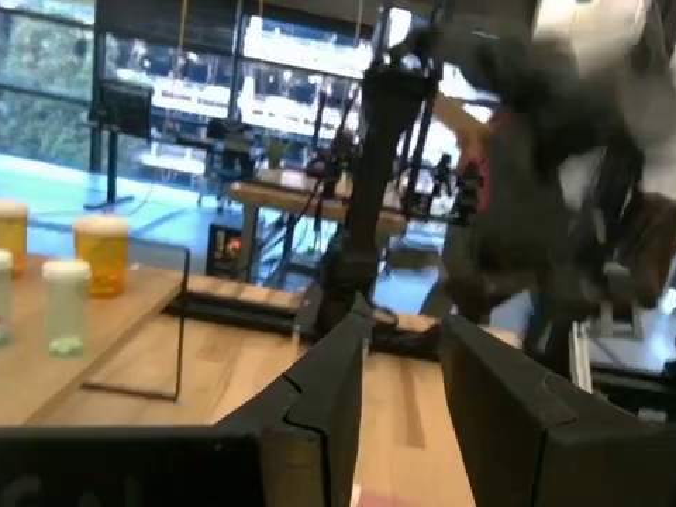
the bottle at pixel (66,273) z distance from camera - 0.294m
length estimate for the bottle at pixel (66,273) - 0.067m
